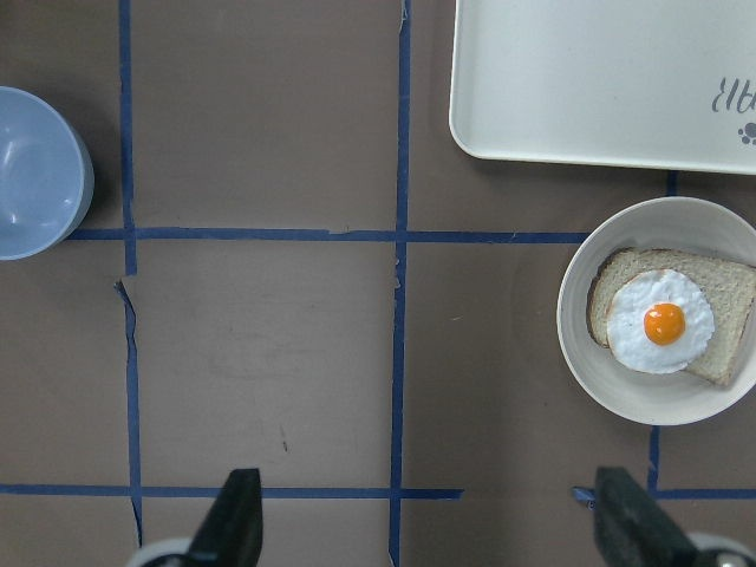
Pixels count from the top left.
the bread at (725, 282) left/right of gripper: right
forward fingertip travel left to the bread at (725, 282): 12.6 in
